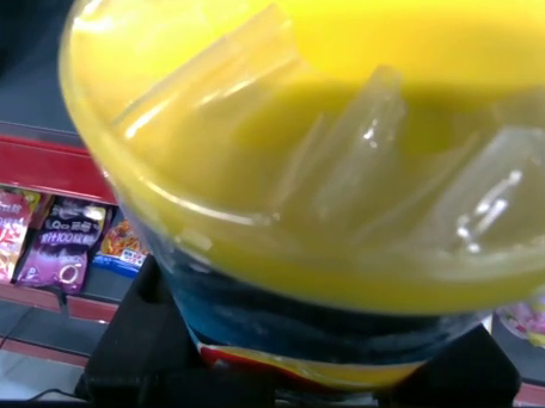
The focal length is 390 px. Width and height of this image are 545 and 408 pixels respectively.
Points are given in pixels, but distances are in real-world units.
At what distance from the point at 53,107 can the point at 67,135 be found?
0.107ft

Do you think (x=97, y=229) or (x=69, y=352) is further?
(x=69, y=352)

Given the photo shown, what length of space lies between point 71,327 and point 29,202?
436mm

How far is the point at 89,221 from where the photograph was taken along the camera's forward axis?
674 millimetres

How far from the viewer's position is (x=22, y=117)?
0.28 metres

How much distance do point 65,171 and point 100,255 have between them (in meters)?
0.40

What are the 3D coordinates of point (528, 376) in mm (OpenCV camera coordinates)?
(383, 259, 624)

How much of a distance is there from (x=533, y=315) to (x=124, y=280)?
62.0cm

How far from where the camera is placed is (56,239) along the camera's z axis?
2.142 feet

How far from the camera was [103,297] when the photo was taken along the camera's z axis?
0.62m

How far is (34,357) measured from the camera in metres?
0.95

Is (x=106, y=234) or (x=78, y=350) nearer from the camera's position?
(x=106, y=234)

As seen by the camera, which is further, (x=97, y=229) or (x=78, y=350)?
(x=78, y=350)

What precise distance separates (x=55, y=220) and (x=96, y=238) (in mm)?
89

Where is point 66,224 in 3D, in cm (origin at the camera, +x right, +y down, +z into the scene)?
(-36.3, 3.7, 66.9)

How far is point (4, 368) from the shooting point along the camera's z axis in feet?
3.07

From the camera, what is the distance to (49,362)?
3.107 ft

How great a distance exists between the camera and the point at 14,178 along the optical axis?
277 millimetres

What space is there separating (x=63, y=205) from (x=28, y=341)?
0.47 metres

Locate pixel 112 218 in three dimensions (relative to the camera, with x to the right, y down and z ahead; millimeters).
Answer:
(-279, 27, 669)

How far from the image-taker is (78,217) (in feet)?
2.22
